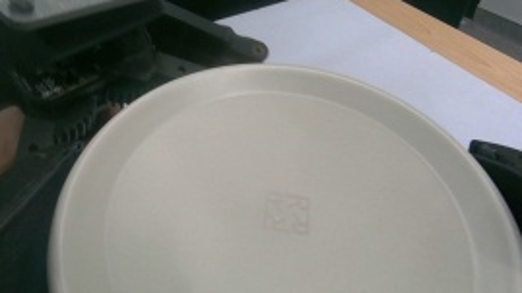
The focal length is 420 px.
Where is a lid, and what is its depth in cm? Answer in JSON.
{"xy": [290, 224], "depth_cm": 7.3}
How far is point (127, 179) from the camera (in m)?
0.075
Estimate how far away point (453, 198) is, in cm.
7.8
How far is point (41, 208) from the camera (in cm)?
7.2
